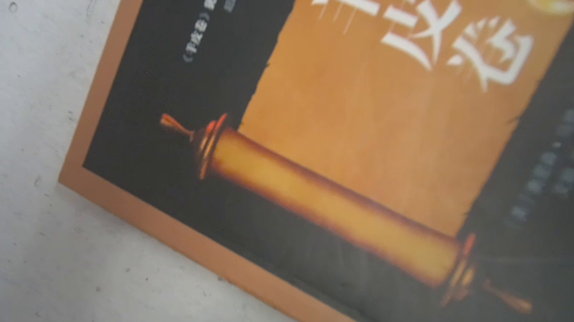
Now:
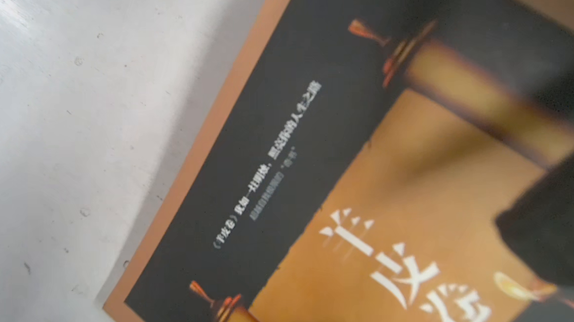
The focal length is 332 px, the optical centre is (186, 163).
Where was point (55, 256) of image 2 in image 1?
out of view
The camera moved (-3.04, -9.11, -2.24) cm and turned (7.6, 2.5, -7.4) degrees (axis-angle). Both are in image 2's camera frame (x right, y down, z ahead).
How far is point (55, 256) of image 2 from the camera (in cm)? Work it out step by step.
In image 1: out of view, so can't triangulate
Depth by eye ≈ 15.9 cm
